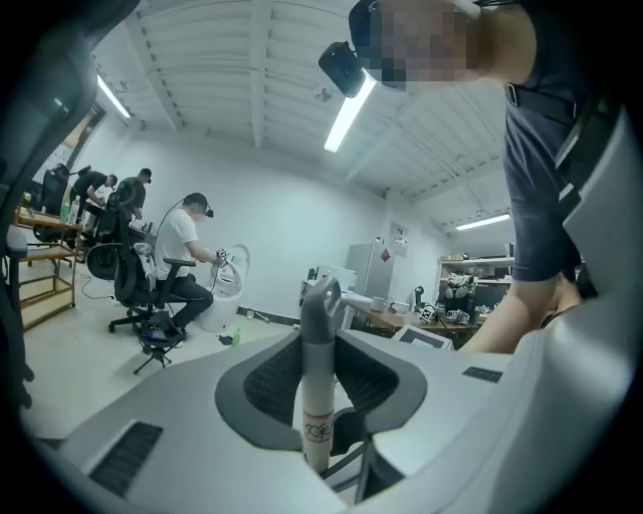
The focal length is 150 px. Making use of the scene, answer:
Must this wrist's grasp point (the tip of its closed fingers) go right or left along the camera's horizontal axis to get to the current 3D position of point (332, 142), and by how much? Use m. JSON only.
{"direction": "right", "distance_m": 0.188}

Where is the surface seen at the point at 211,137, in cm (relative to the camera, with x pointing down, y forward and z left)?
(-213.2, 206.9, 195.1)

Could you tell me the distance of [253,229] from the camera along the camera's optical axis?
220.9 centimetres

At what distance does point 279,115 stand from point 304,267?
2.381 meters

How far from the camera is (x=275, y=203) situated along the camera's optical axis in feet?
7.619

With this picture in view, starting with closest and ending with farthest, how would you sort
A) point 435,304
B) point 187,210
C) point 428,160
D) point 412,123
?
point 187,210
point 412,123
point 428,160
point 435,304

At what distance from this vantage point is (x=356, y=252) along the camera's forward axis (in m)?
2.346

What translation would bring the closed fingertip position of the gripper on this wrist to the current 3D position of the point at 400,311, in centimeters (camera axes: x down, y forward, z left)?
(37.5, 84.5, -58.5)

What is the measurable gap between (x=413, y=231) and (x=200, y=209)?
354.6 cm

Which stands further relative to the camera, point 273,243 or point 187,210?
point 273,243

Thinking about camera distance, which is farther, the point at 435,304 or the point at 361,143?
the point at 435,304

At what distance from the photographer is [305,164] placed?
8.274 ft

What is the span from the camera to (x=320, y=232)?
2.486 m

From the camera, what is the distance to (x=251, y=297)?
2.133m

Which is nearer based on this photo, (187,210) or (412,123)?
(187,210)

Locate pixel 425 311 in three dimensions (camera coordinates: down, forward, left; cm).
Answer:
(38.6, 81.2, -69.6)

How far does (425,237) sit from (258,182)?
3688mm

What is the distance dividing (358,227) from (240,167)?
7.554ft

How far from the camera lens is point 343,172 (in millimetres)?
2727

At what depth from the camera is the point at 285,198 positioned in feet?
7.786

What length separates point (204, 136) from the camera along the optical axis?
202.8 cm

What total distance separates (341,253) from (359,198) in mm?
1155

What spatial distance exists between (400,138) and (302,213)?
1878mm

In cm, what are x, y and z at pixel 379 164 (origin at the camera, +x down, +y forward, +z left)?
(-154.2, 234.3, -110.0)

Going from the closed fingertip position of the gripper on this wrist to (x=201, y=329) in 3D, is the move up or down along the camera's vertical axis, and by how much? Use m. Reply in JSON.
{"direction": "down", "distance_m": 0.765}

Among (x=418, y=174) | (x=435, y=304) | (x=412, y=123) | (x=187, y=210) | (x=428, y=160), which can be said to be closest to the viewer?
(x=187, y=210)

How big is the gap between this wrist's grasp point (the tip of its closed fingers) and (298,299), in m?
2.335
